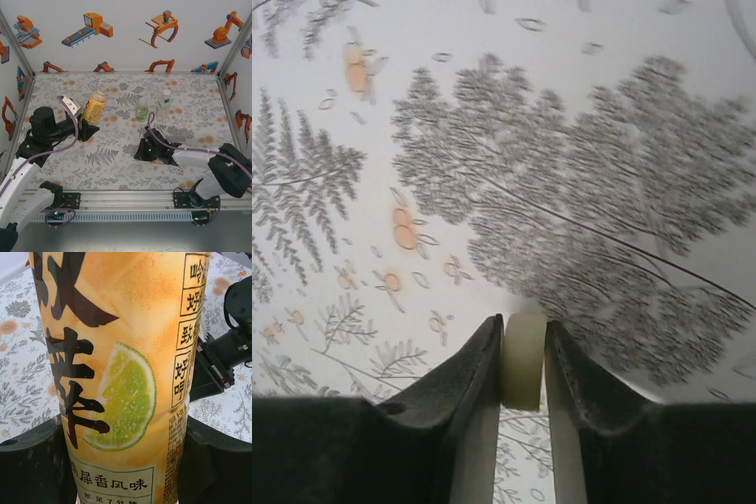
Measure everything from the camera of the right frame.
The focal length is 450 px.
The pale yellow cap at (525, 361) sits two centimetres from the gripper's fingertips.
